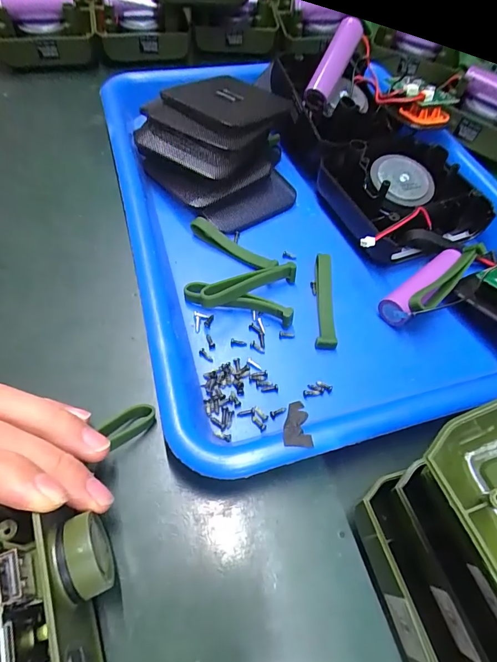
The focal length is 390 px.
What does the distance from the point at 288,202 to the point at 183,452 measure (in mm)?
199

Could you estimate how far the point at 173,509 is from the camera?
0.171 meters

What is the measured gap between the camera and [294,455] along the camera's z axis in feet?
0.530

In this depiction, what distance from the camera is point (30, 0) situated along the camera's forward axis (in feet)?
1.159

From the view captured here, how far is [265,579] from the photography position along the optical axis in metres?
0.160

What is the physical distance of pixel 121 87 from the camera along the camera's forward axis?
1.043ft

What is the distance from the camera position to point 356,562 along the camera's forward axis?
16.4 centimetres

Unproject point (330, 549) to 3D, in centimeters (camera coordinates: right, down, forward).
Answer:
(3.5, 9.3, 16.7)

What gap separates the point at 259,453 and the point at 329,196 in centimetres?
19.8

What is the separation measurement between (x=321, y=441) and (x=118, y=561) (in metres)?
0.096

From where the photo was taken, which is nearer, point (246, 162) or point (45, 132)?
point (246, 162)

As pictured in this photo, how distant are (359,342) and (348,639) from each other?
0.139 meters

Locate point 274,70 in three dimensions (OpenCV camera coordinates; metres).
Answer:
(0.022, -0.219, 0.329)

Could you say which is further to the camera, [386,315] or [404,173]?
[404,173]

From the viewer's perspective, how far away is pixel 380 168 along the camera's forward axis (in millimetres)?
267

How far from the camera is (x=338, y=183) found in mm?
279

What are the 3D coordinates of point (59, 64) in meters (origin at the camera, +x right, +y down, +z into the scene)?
(-0.176, -0.248, 0.364)

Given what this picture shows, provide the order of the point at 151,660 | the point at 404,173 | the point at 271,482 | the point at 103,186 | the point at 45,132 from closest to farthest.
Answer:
the point at 151,660
the point at 271,482
the point at 404,173
the point at 103,186
the point at 45,132

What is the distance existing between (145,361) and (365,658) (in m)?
0.159

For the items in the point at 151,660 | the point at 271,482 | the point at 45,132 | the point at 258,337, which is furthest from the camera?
the point at 45,132

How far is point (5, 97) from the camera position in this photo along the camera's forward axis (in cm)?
34.8

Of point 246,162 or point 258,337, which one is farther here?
point 246,162

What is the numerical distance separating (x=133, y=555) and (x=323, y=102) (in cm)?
30.2
